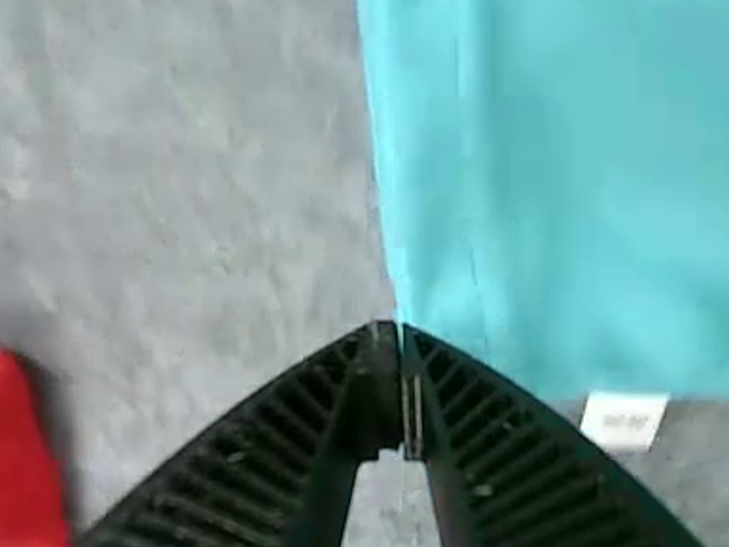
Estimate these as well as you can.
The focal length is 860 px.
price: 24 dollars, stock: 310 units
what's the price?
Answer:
24 dollars
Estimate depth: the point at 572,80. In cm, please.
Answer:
Approx. 14 cm
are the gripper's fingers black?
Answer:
yes, they're black
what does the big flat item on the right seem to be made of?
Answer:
fabric, it looks like
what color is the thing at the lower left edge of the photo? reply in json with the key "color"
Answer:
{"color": "red"}
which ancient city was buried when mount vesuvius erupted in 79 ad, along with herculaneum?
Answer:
pompeii
